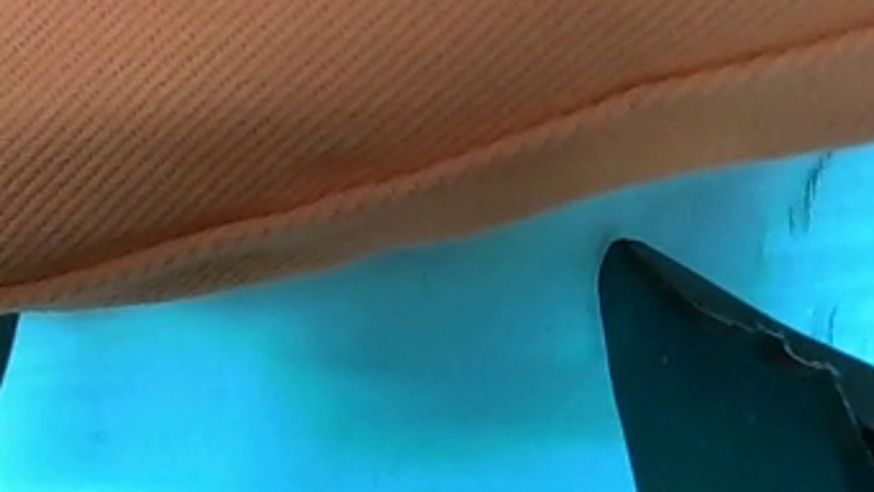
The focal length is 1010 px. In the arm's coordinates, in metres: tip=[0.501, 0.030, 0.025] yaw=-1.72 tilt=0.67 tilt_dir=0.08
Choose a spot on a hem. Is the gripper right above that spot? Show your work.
Hem: pixel (560, 126)
Going straight down, the gripper lands at: (317, 250)
Offset right in the image: about 0.034 m
Offset up in the image: about 0.027 m
Image right, in the arm's axes = (cos(yaw), sin(yaw)) = (cos(-1.72), sin(-1.72)) = (-0.149, -0.989)
Image up, in the arm's axes = (-sin(yaw), cos(yaw)) = (0.989, -0.149)
Move = offset right * image right + offset up * image up = 0.034 * (-0.149, -0.989) + 0.027 * (0.989, -0.149) = (0.022, -0.038) m
New position = tip + move = (0.501, 0.030) + (0.022, -0.038) = (0.523, -0.008) m
Length of the move = sqrt(0.022^2 + (-0.038)^2) = 0.044 m
Lined up (within 0.02 m)? 0.044 >= 0.02, so no
